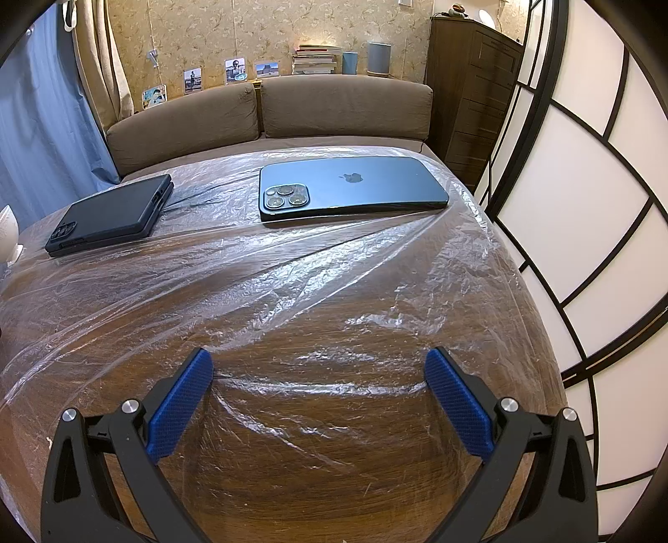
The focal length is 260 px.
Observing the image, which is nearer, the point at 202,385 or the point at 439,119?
the point at 202,385

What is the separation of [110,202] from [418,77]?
5.616 feet

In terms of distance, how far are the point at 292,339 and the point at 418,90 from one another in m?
1.44

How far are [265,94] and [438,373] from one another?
1371 mm

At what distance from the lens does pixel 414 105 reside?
1.06m

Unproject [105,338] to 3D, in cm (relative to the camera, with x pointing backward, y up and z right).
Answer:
(-11.2, -3.5, -13.2)

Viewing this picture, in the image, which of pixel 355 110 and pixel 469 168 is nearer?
pixel 355 110

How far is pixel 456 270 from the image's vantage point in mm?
141

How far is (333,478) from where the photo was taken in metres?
0.08

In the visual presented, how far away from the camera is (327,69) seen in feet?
3.47

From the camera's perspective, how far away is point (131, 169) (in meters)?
1.12

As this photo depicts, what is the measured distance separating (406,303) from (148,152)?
158.4 centimetres

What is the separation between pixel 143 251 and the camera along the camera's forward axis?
5.90 inches

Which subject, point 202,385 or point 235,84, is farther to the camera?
point 235,84

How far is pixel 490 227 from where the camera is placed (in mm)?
166

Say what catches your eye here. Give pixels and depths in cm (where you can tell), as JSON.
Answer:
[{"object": "blue phone", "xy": [350, 188], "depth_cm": 17.5}, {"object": "white panelled screen", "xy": [585, 233]}, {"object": "black folding phone", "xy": [111, 215], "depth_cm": 15.6}, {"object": "dark wooden cabinet", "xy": [467, 84], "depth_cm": 86.7}]

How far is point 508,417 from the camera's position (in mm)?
55

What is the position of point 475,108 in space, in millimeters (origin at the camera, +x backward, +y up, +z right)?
(-967, 926, 821)
